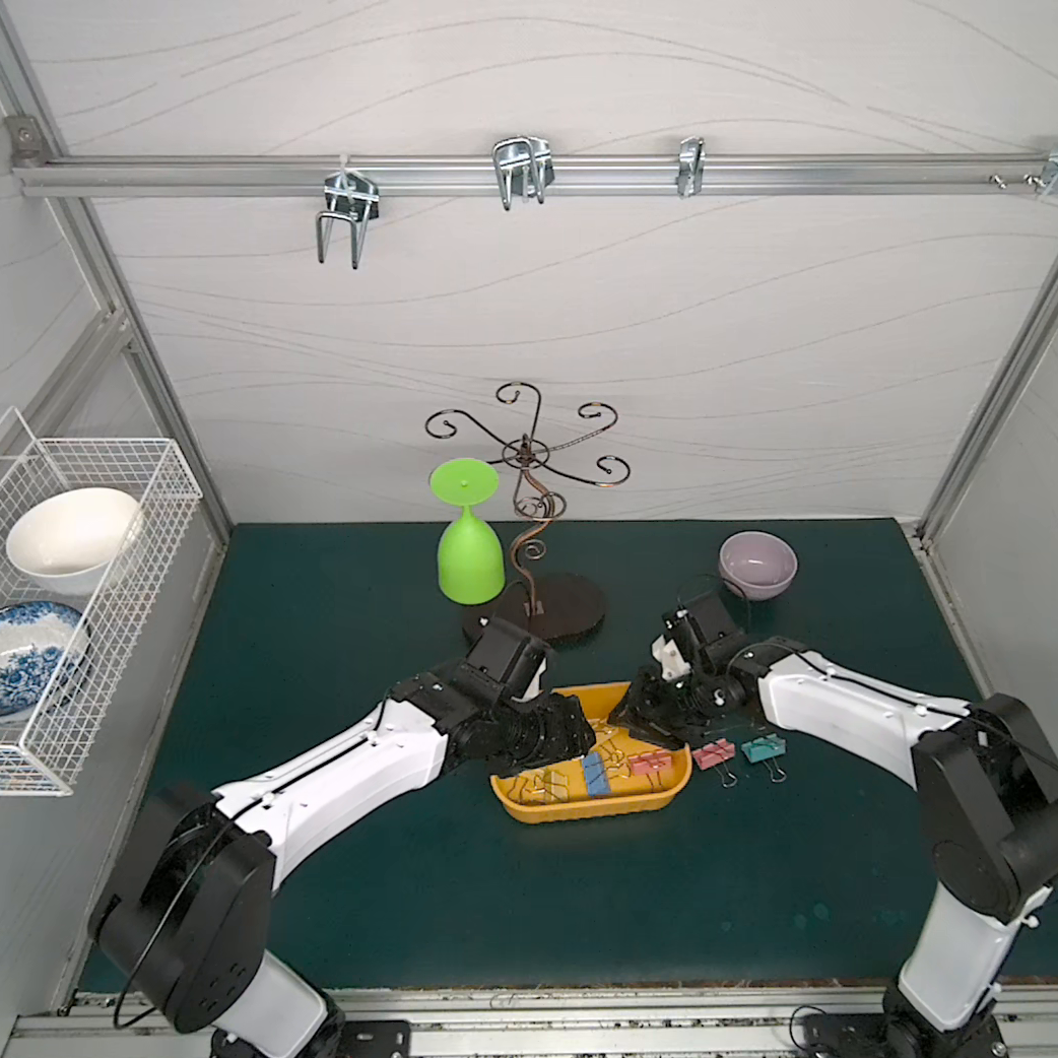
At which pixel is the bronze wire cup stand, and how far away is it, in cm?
(537, 500), 94.8 cm
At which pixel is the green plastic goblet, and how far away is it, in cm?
(471, 566), 88.5 cm
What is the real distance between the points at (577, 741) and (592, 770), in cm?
19.4
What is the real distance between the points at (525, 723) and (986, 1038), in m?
0.573
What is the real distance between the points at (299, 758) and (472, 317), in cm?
66.2
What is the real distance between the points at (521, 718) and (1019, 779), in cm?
41.8
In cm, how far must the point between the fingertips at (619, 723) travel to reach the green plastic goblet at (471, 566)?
27.0
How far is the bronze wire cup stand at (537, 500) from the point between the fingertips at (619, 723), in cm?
30.1
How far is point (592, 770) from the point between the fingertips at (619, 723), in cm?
7.1
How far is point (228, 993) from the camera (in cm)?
45.3
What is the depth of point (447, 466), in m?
0.830
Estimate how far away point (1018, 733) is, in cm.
51.4
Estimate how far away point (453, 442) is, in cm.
88.9
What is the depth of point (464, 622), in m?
1.111
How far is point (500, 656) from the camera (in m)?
0.676
